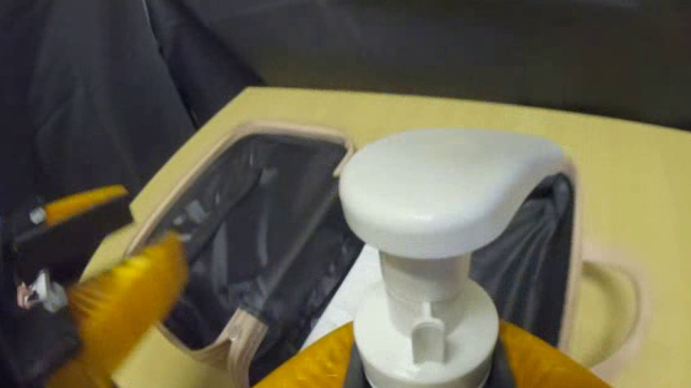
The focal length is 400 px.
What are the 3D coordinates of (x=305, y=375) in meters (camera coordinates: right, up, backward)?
(-0.014, -0.059, -0.106)

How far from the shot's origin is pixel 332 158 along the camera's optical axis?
48.4 cm

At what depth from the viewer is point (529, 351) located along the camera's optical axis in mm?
105

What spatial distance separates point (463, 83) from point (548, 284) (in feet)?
1.42

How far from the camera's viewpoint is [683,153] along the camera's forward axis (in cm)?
37.0

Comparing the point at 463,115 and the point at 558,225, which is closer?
the point at 558,225

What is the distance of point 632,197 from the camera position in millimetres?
354

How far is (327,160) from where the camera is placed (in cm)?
48.4

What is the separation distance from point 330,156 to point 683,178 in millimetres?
430

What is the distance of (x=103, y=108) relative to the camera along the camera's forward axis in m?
0.71

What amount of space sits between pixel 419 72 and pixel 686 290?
520 mm

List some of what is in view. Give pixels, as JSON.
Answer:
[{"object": "pump bottle", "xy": [431, 289]}]

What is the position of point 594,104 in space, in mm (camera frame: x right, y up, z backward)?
(383, 162, -528)

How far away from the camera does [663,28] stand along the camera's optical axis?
1.261 ft

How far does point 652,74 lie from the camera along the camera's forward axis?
0.44 meters

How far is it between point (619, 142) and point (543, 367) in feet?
1.49

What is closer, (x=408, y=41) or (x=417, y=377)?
(x=417, y=377)

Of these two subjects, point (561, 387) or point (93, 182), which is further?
point (93, 182)
